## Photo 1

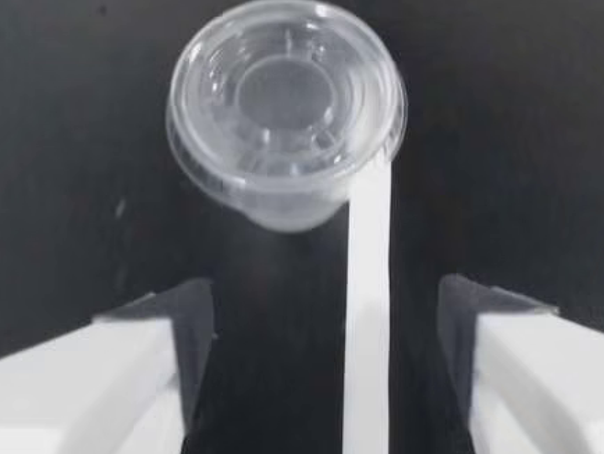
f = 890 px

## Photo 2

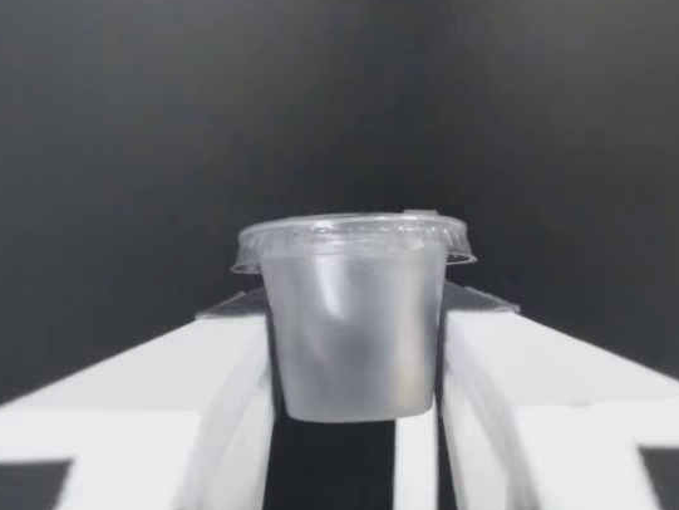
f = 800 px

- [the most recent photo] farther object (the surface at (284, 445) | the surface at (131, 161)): surface at (131, 161)
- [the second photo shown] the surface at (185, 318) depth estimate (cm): 19.1
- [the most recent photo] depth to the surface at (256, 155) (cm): 21.0
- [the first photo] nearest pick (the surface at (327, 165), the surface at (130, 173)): surface at (327, 165)
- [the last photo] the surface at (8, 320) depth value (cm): 19.3
